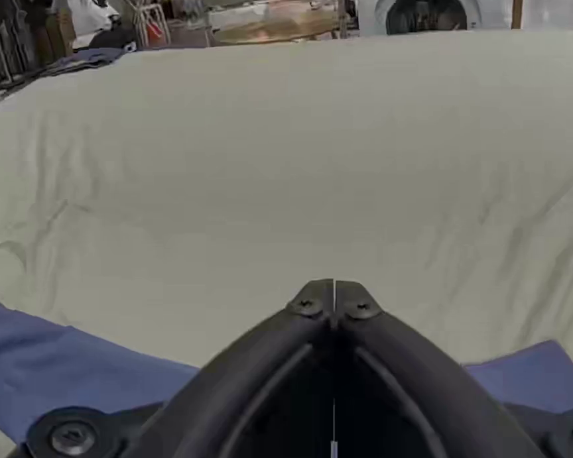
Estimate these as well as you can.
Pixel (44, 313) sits 37 centimeters from the camera.
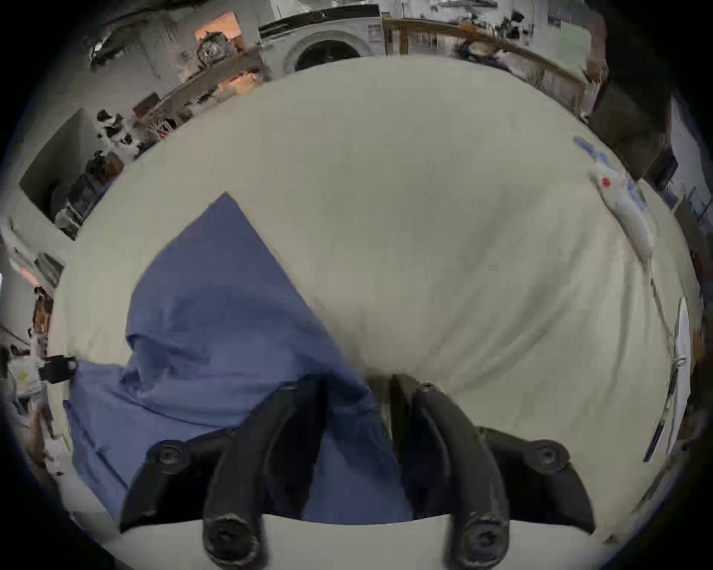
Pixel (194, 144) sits 26 centimeters from the camera.
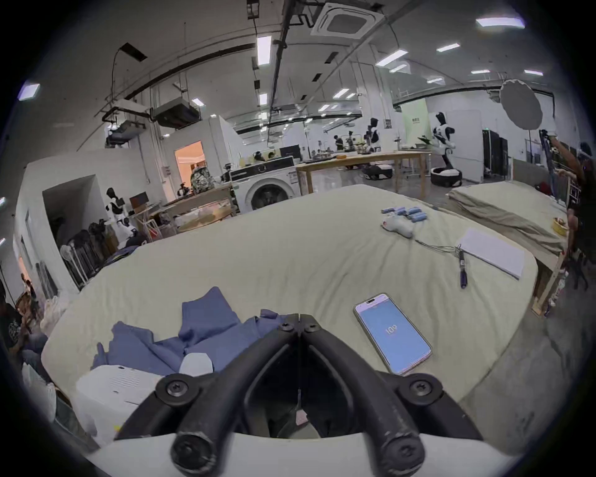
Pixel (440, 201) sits 215 centimeters from the camera.
